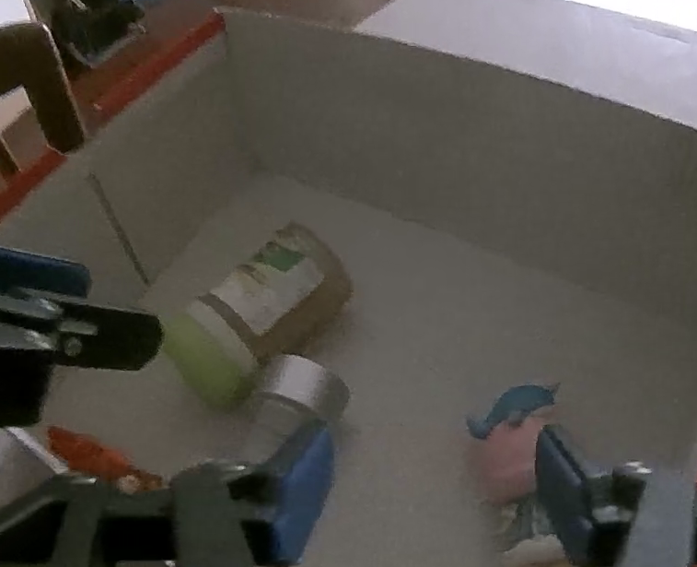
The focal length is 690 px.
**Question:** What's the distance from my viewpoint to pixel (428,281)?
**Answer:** The distance between the lens and pixel (428,281) is 33.6 cm.

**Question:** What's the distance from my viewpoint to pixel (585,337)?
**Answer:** The distance between the lens and pixel (585,337) is 30.3 cm.

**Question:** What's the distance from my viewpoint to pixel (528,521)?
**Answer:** The distance between the lens and pixel (528,521) is 24.0 cm.

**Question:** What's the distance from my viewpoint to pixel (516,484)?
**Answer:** The distance between the lens and pixel (516,484) is 24.4 cm.

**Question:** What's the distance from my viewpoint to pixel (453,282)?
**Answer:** The distance between the lens and pixel (453,282) is 33.4 cm.

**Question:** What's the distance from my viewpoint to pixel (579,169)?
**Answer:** The distance between the lens and pixel (579,169) is 27.2 cm.

